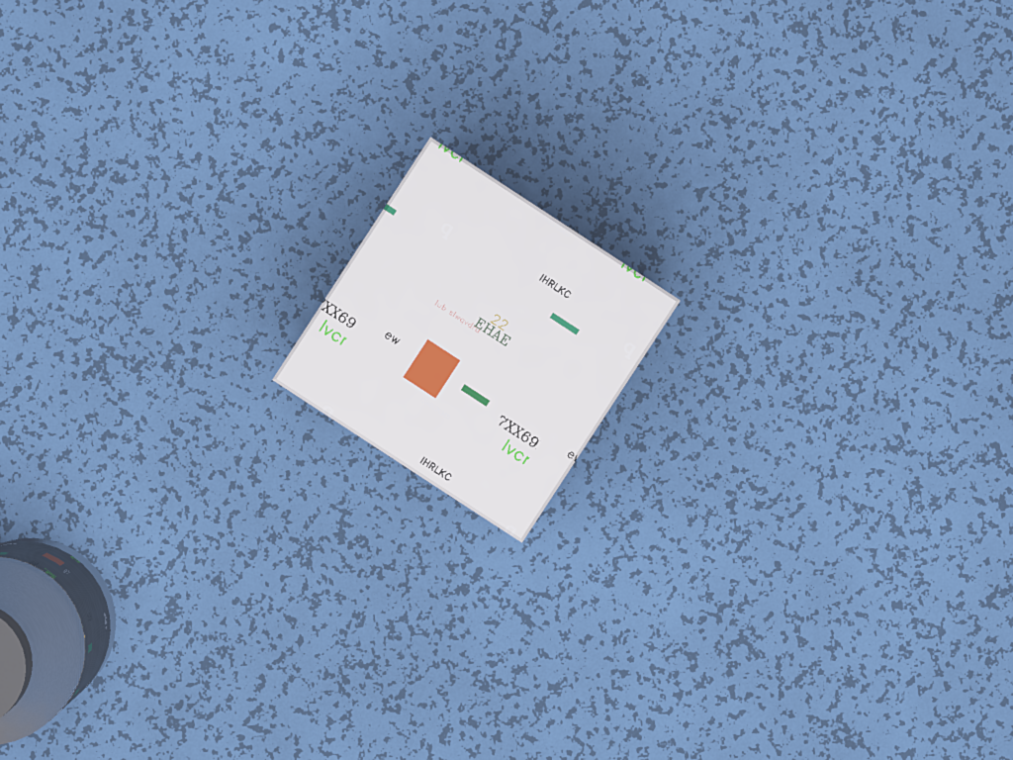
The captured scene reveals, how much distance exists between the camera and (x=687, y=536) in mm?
1020

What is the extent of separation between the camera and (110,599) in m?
1.015

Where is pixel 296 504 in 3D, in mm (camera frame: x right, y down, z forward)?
(-58, 34, 1020)

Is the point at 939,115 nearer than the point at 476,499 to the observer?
No

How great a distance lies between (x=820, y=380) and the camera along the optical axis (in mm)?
1019

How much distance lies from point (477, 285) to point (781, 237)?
14.8 centimetres

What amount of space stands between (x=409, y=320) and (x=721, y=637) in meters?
0.172

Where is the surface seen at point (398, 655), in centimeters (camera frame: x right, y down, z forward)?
(-3.0, 7.6, 102.0)

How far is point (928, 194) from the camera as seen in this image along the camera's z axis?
1018 mm

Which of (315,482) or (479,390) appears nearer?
(479,390)

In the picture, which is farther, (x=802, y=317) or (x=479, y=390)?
(x=802, y=317)

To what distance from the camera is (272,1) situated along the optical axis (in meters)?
1.017

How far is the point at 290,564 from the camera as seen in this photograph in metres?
1.020

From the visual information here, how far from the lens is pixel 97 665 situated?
98.7cm

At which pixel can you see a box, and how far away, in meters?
(476, 339), 0.897 meters

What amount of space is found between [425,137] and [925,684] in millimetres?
205

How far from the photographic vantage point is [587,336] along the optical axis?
2.941ft

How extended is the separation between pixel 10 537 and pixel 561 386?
0.199 m
